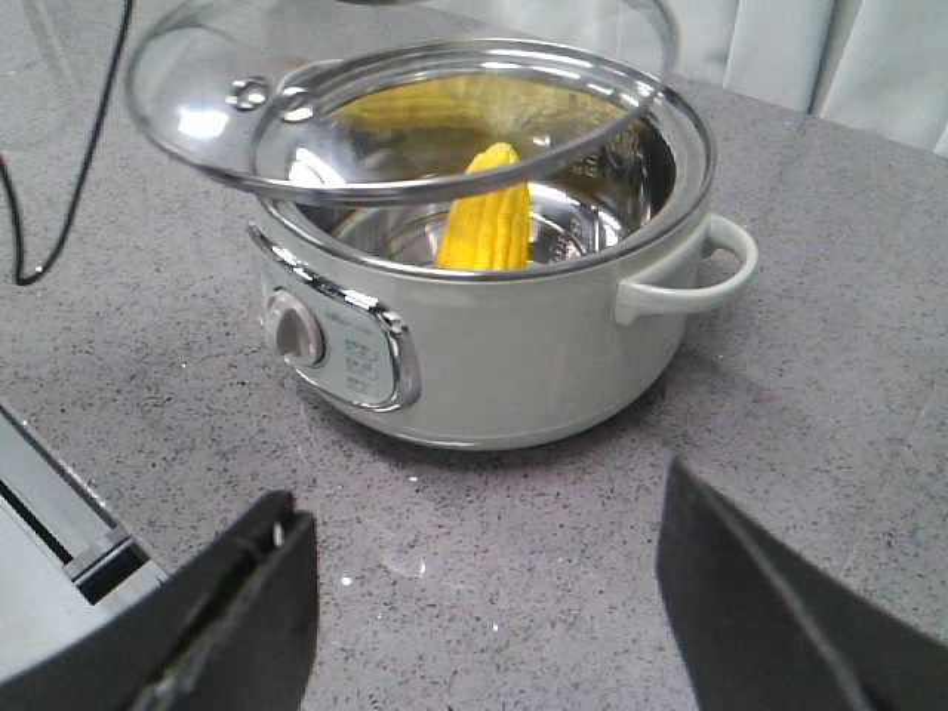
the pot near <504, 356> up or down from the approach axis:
Down.
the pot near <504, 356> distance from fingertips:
20.8 centimeters.
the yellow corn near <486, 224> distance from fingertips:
29.0 centimeters.
